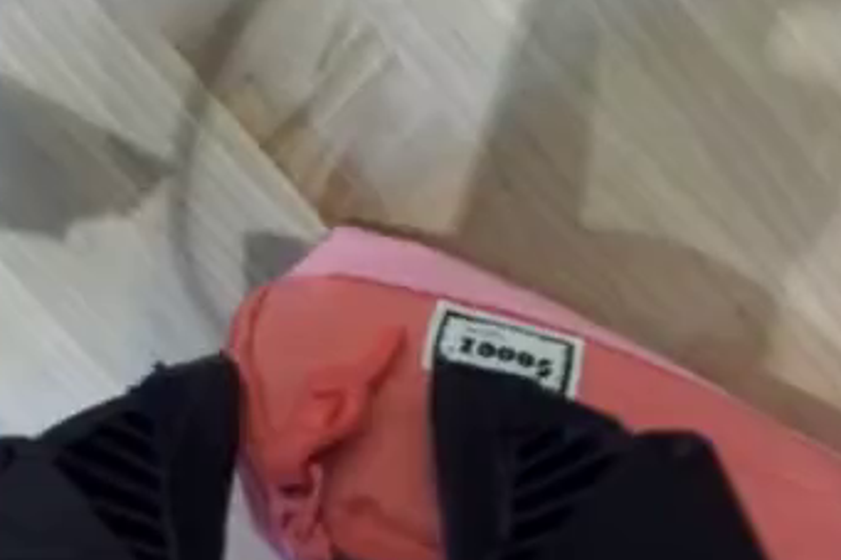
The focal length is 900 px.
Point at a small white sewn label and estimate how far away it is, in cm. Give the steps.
Pixel: (479, 339)
Edges: (431, 335), (581, 362)
Size in pixels = sqrt((581 - 431)**2 + (362 - 335)**2) = 152 px
Actual size ~ 3.8 cm
Distance = focal length * actual size / size in pixels = 900 * 3.8 / 152 = 22.5 cm
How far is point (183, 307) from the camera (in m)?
0.28
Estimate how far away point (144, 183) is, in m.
0.27
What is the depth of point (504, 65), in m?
0.23
